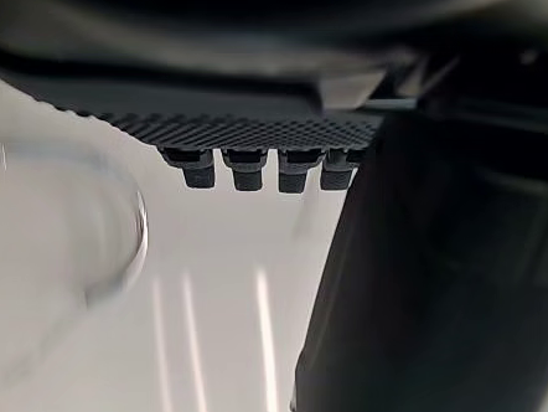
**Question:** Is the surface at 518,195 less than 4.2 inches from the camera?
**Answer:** yes

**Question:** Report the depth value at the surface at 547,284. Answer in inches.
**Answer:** 1.7 inches

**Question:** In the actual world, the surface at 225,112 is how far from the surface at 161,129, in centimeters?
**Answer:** 2.3 centimeters

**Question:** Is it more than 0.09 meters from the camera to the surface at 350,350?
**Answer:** no

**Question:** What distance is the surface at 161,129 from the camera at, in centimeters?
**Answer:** 8.0 centimeters

